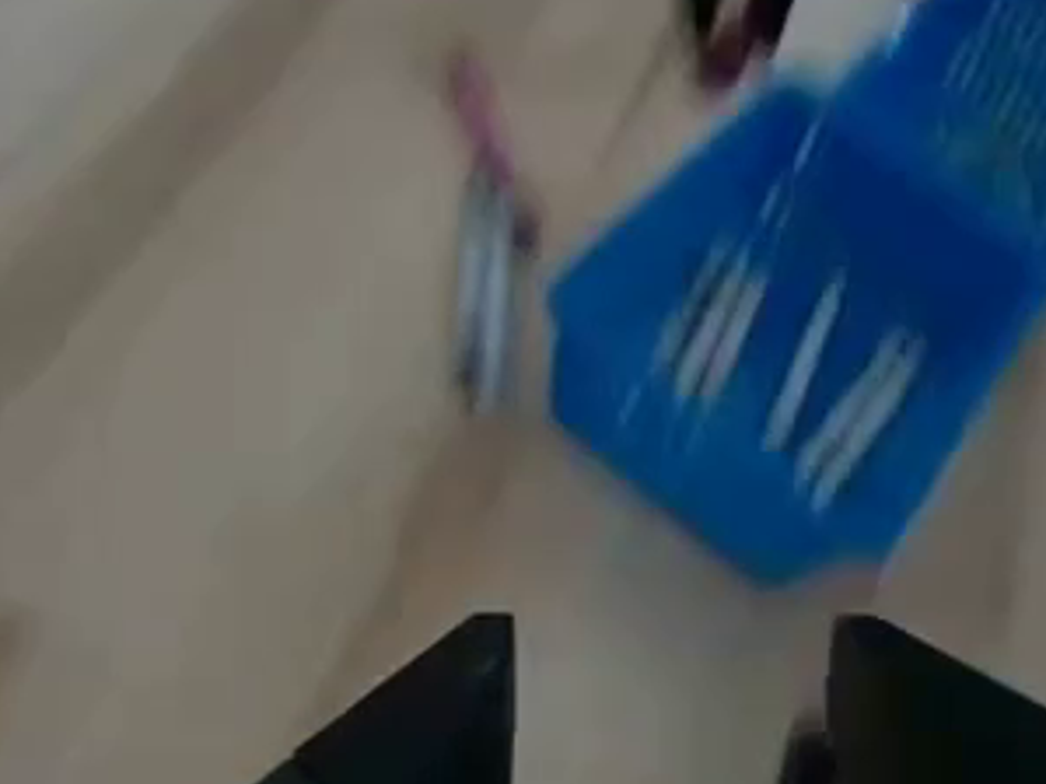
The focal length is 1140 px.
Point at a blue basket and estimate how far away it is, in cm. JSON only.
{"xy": [862, 222], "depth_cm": 39.8}
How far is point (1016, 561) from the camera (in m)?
0.377
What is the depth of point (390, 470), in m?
0.330
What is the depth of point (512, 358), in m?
0.362
